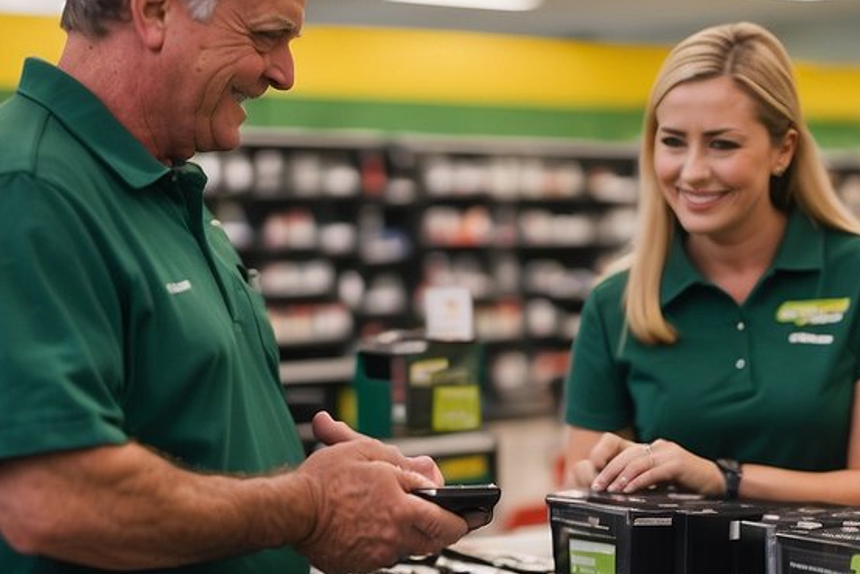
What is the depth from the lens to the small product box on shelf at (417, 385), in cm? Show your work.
Opposite edges: (353, 385), (481, 385)
Actual size across the view ~ 29.8 cm
Size in pixels = 481 - 353 = 128 px
Focal length ~ 1610 px
Distance from the camera = focal length * actual size / size in pixels = 1610 * 29.8 / 128 = 374.8 cm
